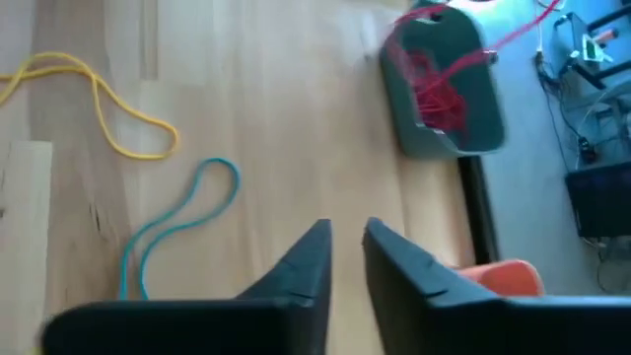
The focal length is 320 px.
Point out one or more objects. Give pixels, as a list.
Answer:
- red strand (466, 62)

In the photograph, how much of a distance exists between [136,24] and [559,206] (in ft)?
8.72

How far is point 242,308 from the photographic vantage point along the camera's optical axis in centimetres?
3.4

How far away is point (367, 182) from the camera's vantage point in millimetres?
294

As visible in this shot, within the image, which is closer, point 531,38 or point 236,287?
point 236,287

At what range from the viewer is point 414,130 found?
0.950ft

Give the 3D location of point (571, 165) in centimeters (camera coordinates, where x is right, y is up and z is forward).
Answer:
(189.5, 9.2, 240.4)

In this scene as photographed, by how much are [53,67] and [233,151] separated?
117mm

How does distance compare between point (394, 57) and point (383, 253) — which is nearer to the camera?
point (383, 253)

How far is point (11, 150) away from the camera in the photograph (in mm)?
174

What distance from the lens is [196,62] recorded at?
0.780 ft

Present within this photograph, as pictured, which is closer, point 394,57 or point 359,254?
point 359,254

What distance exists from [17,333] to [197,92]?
0.17 m

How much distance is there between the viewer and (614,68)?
2.53 m

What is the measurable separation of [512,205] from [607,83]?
163.0 cm

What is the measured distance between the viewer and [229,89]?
24.6 centimetres

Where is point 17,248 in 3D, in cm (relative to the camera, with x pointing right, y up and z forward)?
(-16.1, -3.7, 16.7)

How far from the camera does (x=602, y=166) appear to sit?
215.1 centimetres
